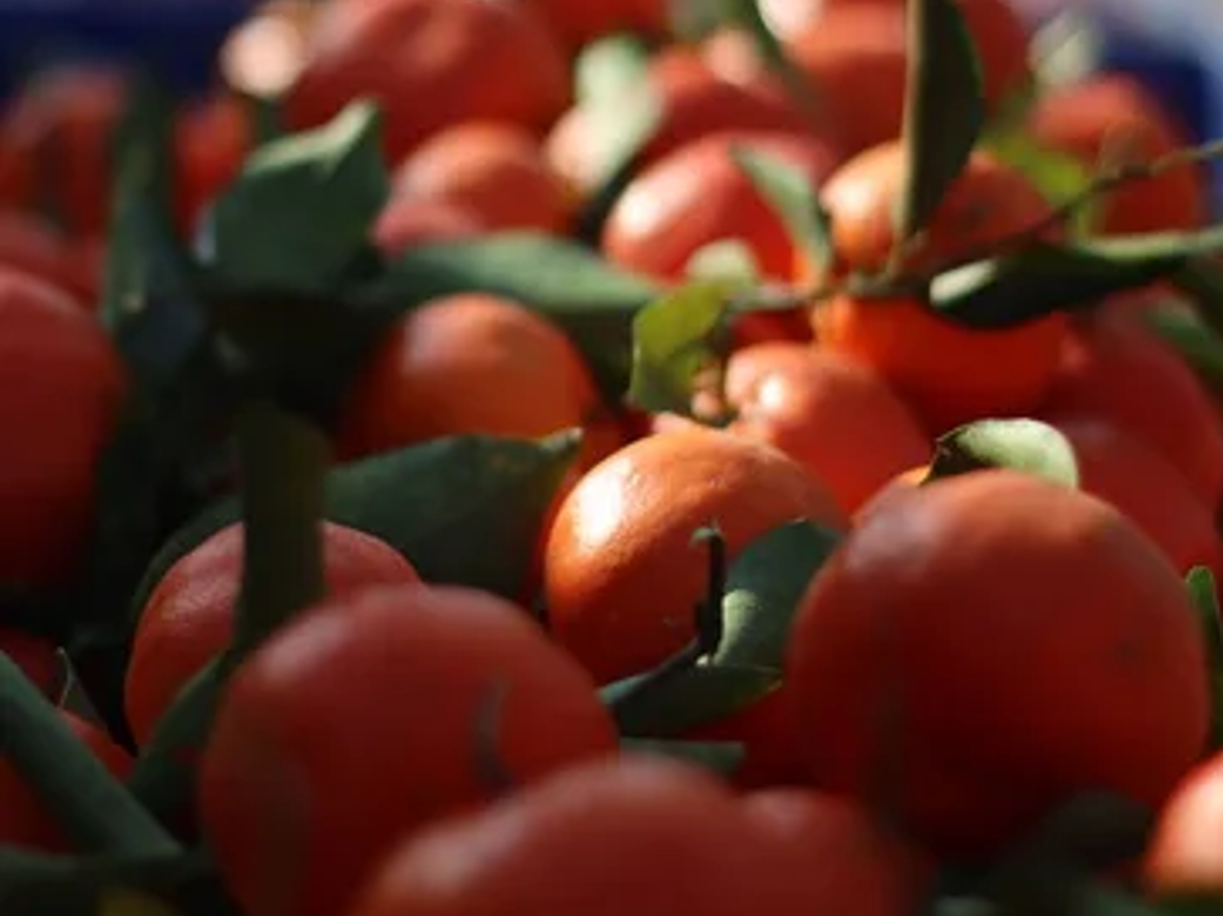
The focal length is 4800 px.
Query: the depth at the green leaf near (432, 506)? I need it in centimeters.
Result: 69.4 centimetres.
